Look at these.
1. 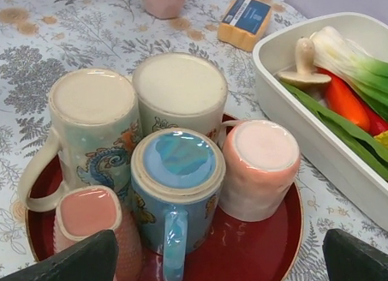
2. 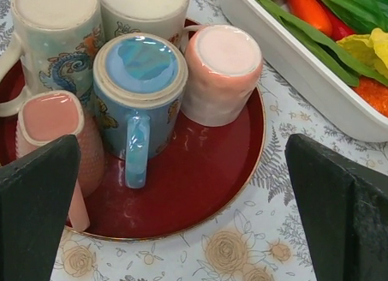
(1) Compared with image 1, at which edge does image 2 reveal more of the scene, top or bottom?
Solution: bottom
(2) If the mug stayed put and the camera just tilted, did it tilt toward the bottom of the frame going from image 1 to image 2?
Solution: yes
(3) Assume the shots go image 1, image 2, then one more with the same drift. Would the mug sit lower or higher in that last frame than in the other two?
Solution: higher
